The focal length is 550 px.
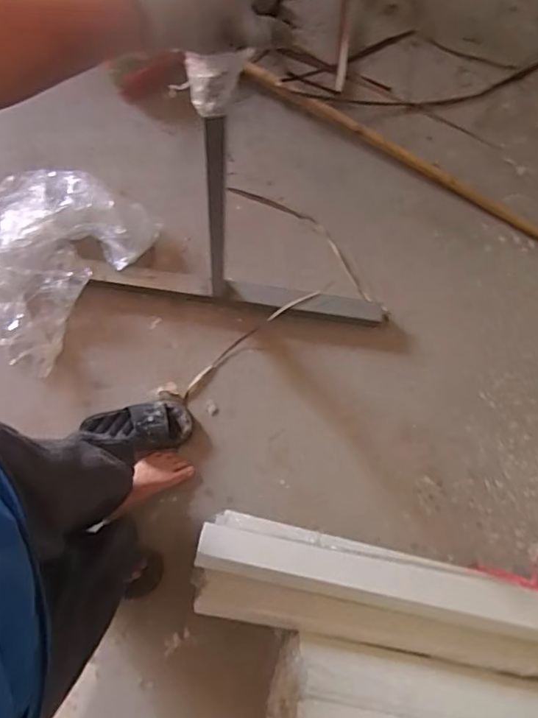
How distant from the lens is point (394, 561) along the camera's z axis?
1.101m

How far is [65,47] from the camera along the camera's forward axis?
1.162 feet

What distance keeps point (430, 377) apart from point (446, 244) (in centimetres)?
33.0

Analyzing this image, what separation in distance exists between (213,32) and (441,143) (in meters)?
1.119

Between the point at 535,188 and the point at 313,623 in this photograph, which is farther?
the point at 535,188

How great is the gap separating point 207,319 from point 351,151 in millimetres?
569

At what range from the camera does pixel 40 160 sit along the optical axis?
134.0 cm

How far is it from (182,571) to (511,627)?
25.24 inches

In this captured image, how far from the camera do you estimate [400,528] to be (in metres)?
1.256

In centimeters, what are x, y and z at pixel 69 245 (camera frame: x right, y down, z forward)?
(-45.5, -27.3, 124.6)

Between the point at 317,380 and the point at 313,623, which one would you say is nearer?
the point at 313,623

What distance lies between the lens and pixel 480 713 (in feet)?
3.262

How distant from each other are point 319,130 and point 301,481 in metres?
0.877

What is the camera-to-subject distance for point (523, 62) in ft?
4.509

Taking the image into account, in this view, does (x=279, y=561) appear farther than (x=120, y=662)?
No

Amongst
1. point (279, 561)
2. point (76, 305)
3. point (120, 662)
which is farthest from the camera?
point (76, 305)

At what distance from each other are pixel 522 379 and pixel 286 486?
24.15 inches

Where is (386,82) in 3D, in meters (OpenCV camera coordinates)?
(0.315, -0.751, 1.394)

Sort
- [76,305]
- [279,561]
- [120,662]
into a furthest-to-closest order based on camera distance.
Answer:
[76,305]
[120,662]
[279,561]

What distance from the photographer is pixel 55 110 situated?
1.316m

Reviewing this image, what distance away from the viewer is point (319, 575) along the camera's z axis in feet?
3.366

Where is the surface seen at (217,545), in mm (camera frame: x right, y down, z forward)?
(-89, 317, 1008)

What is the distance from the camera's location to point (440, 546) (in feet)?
4.077
